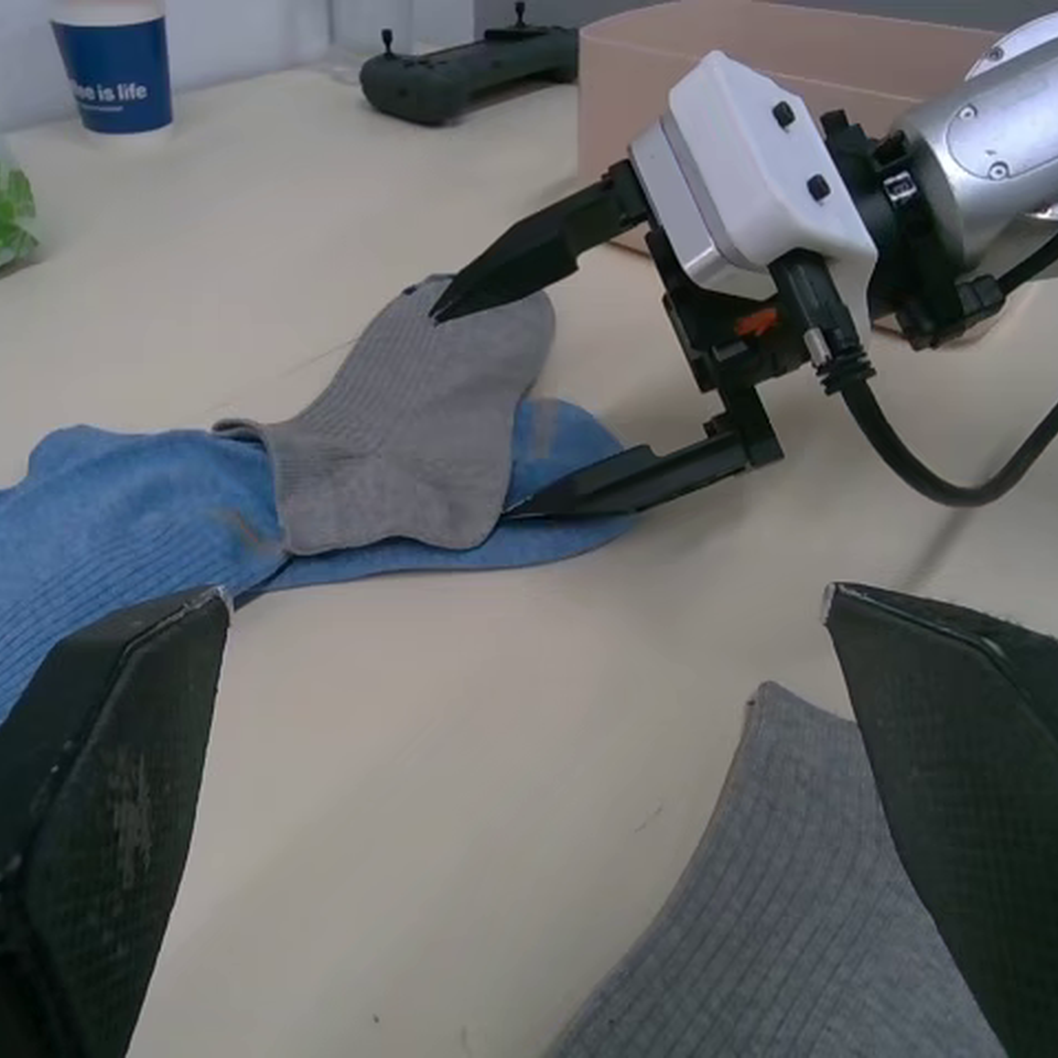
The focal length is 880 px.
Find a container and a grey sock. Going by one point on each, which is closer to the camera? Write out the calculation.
Container: at (111, 42), depth ~ 53.3 cm
Grey sock: at (400, 452), depth ~ 29.5 cm
Depths: 29.5 < 53.3
Closer: grey sock
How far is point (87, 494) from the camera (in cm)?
27.2
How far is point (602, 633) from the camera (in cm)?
24.5
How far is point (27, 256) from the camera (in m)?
0.441
